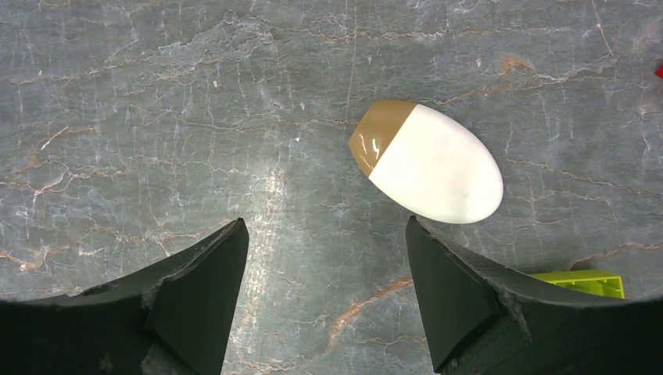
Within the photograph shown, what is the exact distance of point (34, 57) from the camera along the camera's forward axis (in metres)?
0.29

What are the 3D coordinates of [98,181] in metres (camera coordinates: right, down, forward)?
(-0.192, -0.006, 0.278)

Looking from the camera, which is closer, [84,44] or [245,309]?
[245,309]

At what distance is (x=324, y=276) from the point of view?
24.0cm

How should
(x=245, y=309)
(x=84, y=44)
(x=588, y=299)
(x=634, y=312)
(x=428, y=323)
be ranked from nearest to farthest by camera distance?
(x=634, y=312)
(x=588, y=299)
(x=428, y=323)
(x=245, y=309)
(x=84, y=44)

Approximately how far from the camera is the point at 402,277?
230 millimetres

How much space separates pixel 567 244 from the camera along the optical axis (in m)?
0.21

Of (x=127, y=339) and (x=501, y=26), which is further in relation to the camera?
(x=501, y=26)

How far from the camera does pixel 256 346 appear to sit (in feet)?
0.82

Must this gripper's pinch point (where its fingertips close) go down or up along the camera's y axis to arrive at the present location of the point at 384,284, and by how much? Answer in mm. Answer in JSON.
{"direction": "down", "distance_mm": 49}

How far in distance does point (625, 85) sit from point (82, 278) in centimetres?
41.9

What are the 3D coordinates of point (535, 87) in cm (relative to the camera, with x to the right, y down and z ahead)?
(13.3, -6.5, 21.6)

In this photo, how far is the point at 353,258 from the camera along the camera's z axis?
0.775 feet

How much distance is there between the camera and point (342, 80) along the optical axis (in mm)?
240

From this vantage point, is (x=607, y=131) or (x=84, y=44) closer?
(x=607, y=131)

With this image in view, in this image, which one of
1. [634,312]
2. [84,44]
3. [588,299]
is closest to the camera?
[634,312]

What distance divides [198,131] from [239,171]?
0.155ft

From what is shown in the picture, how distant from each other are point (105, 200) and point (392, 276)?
0.780 feet

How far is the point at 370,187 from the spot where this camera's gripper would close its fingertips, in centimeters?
9.2

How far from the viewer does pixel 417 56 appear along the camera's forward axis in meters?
0.23

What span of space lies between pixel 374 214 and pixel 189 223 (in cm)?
14.2

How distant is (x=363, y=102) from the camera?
0.778ft

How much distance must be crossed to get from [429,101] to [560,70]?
83 millimetres

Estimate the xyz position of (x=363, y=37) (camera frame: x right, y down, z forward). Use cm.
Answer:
(2.4, -10.7, 23.8)

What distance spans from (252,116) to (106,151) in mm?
131

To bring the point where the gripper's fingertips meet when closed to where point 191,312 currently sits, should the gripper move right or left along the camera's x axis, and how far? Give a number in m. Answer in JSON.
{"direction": "left", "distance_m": 0.035}

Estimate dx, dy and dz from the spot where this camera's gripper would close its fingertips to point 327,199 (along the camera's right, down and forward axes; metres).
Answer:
(0.000, -0.009, 0.091)
